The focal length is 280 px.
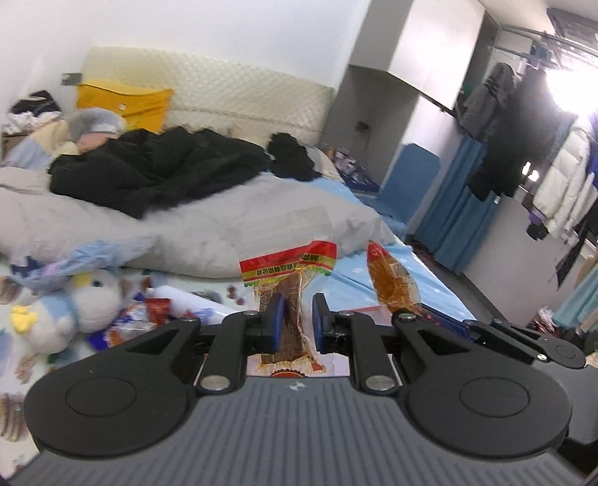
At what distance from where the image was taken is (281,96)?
1.794 m

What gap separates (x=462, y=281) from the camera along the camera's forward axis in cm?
219.9

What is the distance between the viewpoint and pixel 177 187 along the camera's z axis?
0.749 m

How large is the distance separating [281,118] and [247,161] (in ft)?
3.600

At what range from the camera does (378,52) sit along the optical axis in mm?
1534

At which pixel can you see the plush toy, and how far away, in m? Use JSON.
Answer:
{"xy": [75, 303], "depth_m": 0.365}

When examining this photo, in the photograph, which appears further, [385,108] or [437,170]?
[385,108]

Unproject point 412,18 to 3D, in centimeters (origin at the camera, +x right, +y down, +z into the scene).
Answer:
(73.2, -138.8, 128.6)

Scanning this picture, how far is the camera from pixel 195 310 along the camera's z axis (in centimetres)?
50.9

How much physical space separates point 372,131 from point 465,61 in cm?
102.1

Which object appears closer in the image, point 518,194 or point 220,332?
point 220,332

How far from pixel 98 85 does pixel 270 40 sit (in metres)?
1.189

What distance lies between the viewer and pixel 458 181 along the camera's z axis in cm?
218.1

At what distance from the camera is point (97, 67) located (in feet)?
3.869

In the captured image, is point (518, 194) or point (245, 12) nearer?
point (245, 12)

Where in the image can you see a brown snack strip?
(290, 299)

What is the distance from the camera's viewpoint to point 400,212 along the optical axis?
74.52 inches

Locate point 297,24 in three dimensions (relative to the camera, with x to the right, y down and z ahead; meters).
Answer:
(-0.010, -1.485, 1.580)

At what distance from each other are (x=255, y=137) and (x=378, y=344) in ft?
6.011
